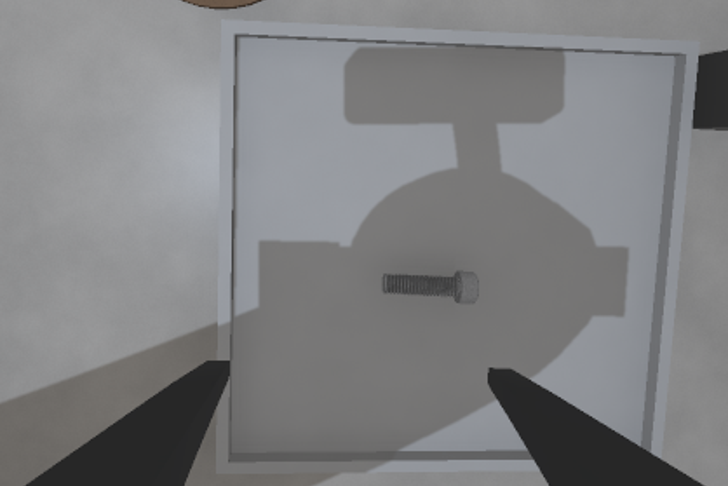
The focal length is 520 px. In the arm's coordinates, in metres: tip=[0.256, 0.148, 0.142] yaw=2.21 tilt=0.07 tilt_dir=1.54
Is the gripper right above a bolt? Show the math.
Bolt: pixel (434, 284)
Where the gripper would land: (337, 280)
Gap right in the picture ≈ 0.045 m
Gap up in the picture ≈ 0.002 m
Picture right, in the arm's axes = (cos(yaw), sin(yaw)) = (cos(2.21), sin(2.21)) = (-0.597, 0.803)
Picture up, in the arm's axes = (-sin(yaw), cos(yaw)) = (-0.803, -0.597)
Move = gap right · picture right + gap up · picture up = 0.045 · (-0.597, 0.803) + 0.002 · (-0.803, -0.597) = (-0.028, 0.035) m
New position = tip + move = (0.256, 0.148) + (-0.028, 0.035) = (0.228, 0.183) m
Distance to move = √((-0.028)² + 0.035²) = 0.045 m
Lined up (within 0.02 m)? 0.045 ≥ 0.02, so no
